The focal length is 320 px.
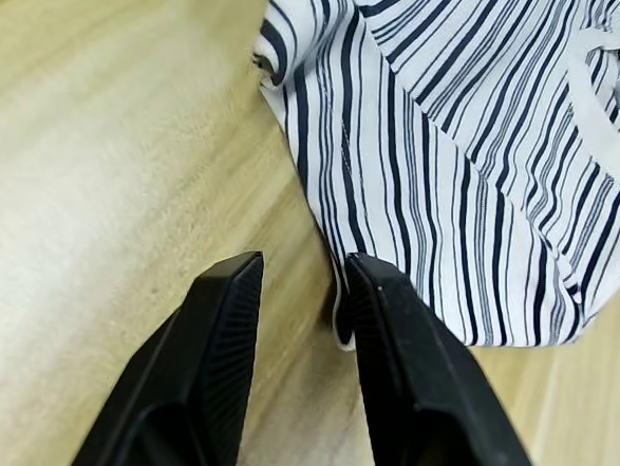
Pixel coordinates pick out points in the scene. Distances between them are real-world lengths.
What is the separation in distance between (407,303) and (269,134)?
7.7 centimetres

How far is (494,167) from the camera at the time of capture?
5.86 inches

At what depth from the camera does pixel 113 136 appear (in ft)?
0.324

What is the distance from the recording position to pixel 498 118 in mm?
157

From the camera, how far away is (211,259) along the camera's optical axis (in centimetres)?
9.9

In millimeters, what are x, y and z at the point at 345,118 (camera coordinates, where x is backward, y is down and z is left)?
(-119, -42, -13)

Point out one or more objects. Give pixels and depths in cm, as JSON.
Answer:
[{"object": "sleeve hem", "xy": [337, 321], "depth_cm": 10.9}]

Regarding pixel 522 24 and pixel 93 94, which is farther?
pixel 522 24

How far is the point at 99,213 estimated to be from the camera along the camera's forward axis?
92 millimetres

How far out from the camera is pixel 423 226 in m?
0.127

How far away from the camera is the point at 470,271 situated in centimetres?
13.2

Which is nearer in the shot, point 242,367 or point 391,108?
point 242,367

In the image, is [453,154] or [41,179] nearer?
[41,179]

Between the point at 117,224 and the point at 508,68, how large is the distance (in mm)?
193

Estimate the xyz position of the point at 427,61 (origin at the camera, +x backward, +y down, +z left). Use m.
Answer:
(-0.141, -0.074, -0.051)

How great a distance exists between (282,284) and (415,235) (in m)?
0.057

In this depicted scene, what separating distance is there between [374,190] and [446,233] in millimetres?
38

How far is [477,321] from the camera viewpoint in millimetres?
128
